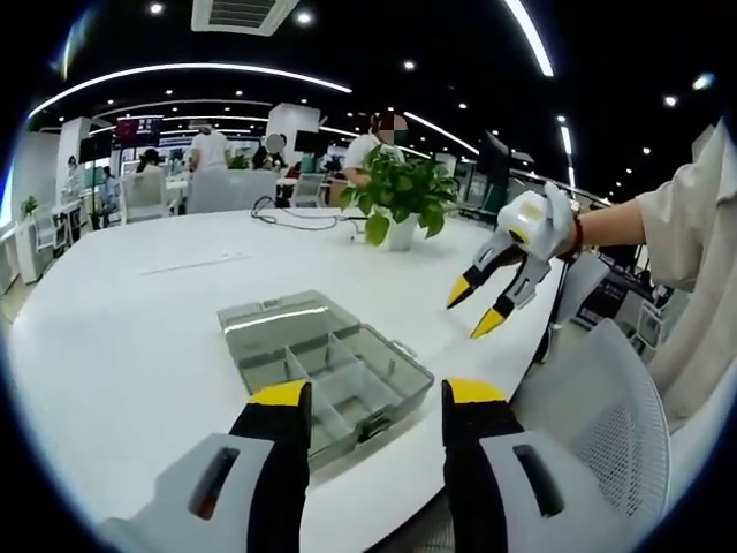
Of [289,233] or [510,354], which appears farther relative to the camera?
[289,233]

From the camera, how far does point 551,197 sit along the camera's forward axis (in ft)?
0.618

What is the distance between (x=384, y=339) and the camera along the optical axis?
0.898ft

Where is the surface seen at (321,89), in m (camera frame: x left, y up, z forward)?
(1.117, 3.956, 3.948)

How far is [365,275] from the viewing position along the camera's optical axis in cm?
53.8

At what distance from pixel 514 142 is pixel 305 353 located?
6174 millimetres

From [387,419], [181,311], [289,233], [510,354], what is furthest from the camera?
[289,233]

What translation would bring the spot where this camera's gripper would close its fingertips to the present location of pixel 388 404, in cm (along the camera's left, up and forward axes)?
(-0.8, -4.9, 6.7)

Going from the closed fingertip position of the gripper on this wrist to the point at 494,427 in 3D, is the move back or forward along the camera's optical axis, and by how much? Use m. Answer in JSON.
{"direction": "back", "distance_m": 0.050}

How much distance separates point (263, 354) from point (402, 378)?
150 millimetres

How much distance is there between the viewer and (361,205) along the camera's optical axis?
69.6cm

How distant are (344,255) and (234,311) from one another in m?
0.390

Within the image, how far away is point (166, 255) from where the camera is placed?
44.3 centimetres

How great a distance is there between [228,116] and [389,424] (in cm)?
693.6

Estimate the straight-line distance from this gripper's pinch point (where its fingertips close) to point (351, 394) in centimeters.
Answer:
14.6

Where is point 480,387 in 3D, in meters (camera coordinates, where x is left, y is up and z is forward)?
(-0.048, -0.051, 0.094)

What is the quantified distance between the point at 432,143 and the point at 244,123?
4.764 m

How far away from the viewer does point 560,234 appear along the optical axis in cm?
19.1

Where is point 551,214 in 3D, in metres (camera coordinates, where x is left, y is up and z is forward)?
(-0.178, 0.061, 0.192)

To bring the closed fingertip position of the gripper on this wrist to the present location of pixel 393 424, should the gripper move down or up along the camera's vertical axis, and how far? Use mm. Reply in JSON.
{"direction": "down", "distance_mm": 83}

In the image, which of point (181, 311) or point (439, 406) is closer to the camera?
point (439, 406)

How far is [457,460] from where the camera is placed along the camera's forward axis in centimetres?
6.1

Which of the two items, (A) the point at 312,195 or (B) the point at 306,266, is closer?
(B) the point at 306,266

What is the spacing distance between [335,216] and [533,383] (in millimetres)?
1039

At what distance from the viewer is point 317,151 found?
11.733ft

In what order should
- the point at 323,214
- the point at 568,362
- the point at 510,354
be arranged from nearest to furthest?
the point at 568,362 < the point at 510,354 < the point at 323,214

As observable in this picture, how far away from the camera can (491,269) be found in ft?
0.945
